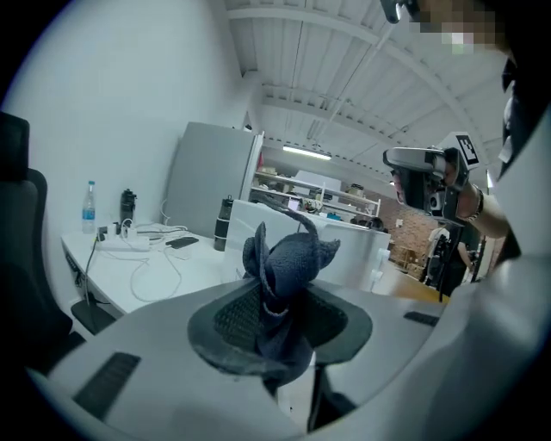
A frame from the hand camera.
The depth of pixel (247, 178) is 0.813 m.
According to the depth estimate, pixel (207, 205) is 0.780 m from the camera.
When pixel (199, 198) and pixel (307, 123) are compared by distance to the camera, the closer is pixel (199, 198).
